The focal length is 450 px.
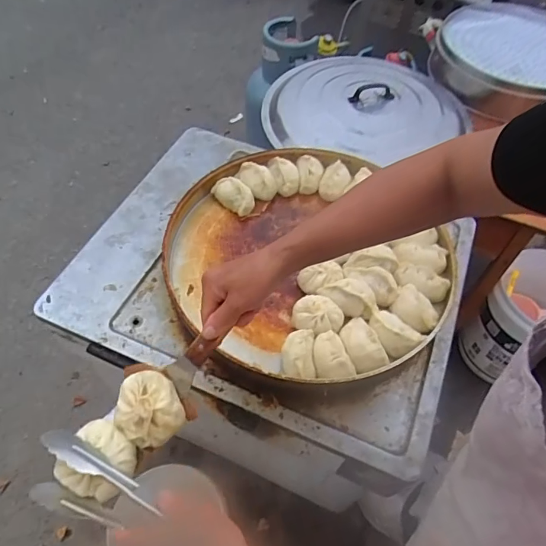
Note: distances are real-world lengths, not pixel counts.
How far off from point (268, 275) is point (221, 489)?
41.14 inches

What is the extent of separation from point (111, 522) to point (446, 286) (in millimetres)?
646

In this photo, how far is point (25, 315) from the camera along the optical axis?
1589 millimetres

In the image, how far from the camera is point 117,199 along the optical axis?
6.627 ft

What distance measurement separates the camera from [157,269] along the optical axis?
92.3 centimetres

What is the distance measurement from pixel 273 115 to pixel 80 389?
105.7cm

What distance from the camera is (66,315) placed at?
0.85 metres

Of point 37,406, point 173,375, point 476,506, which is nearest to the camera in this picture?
point 476,506

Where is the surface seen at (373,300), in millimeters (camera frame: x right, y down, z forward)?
(179, 49, 794)

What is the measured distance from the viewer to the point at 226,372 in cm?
77.9

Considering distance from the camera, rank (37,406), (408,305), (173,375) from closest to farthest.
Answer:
(173,375) → (408,305) → (37,406)

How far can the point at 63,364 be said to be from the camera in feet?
4.97

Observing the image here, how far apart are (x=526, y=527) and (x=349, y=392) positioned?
0.49 m

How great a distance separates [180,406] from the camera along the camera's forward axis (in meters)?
0.52

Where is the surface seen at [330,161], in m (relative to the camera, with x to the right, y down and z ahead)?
(0.130, -0.252, 1.009)

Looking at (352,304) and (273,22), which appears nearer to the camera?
(352,304)

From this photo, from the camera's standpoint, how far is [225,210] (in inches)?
37.69

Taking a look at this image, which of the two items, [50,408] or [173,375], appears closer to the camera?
[173,375]

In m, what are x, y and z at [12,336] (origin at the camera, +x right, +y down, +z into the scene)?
(-0.897, 0.219, 1.541)

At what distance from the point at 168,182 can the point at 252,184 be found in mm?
222

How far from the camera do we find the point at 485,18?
1.46 metres

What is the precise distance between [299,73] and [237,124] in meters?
1.04

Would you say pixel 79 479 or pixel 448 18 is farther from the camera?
pixel 448 18
